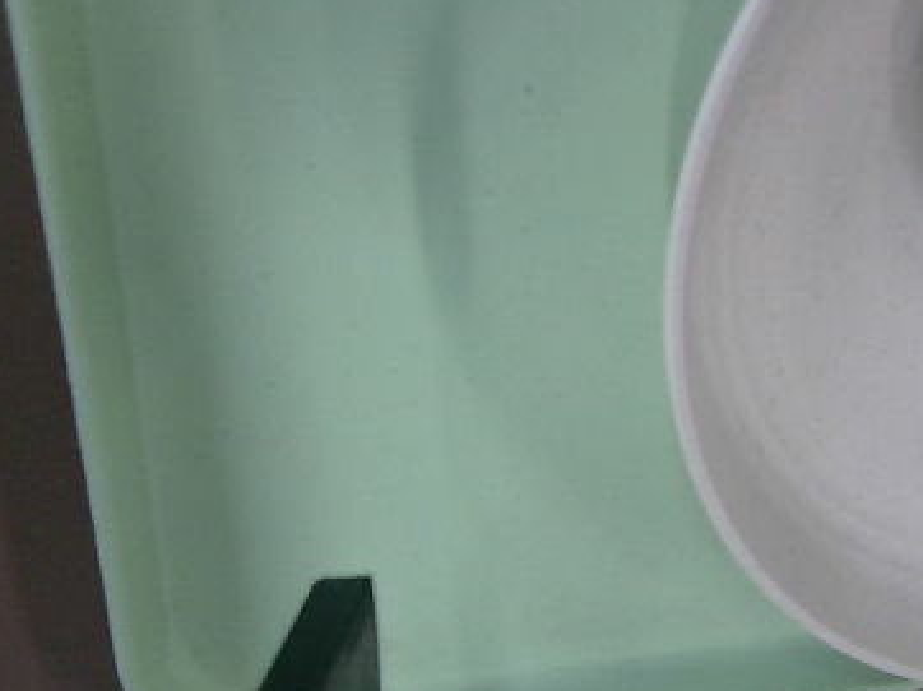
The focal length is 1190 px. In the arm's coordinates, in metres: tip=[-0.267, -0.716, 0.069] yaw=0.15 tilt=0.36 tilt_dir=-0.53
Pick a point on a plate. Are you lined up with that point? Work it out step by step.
Plate: pixel (840, 274)
Going straight down, the gripper lands at: (562, 389)
Gap right in the picture ~ 0.054 m
Gap up in the picture ~ 0.016 m
Picture right, in the arm's axes = (cos(yaw), sin(yaw)) = (cos(0.15), sin(0.15)) = (0.989, 0.149)
Picture up, in the arm's axes = (-sin(yaw), cos(yaw)) = (-0.149, 0.989)
Move = gap right * picture right + gap up * picture up = 0.054 * (0.989, 0.149) + 0.016 * (-0.149, 0.989) = (0.051, 0.024) m
Target = tip + move = (-0.267, -0.716) + (0.051, 0.024) = (-0.216, -0.692) m
Distance to move = sqrt(0.051**2 + 0.024**2) = 0.056 m
Lined up (within 0.02 m)? 0.056 >= 0.02, so no
